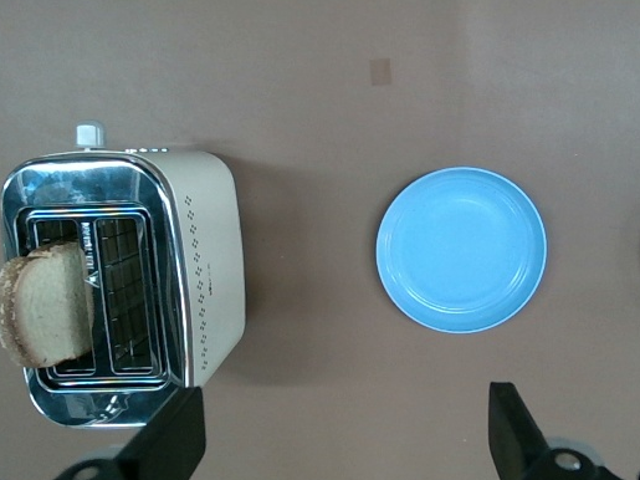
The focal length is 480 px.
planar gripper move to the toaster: Left 18 cm, up 4 cm.
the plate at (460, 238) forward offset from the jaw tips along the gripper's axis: 41 cm.
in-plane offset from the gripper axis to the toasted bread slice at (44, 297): Left 27 cm, down 3 cm.
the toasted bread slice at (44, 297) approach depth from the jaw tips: 23 cm.
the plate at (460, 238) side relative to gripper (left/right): Right.
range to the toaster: 40 cm.
